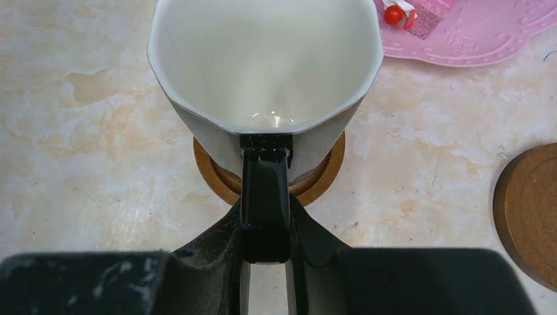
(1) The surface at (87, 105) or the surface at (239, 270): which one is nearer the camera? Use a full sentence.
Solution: In the comparison between the surface at (87, 105) and the surface at (239, 270), the closer to the camera is the surface at (239, 270).
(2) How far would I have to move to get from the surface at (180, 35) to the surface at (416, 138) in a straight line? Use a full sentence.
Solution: Measured point to point, the surface at (180, 35) and the surface at (416, 138) are 18.2 cm apart.
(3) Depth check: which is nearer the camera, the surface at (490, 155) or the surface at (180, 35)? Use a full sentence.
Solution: Depth-wise, of the surface at (490, 155) and the surface at (180, 35), the nearer is the surface at (180, 35).
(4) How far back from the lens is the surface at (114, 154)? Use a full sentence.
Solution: Seen from the camera, the surface at (114, 154) lies at a depth of 21.2 cm.
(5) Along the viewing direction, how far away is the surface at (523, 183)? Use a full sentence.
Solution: From the lens, the surface at (523, 183) is about 20.3 cm away.
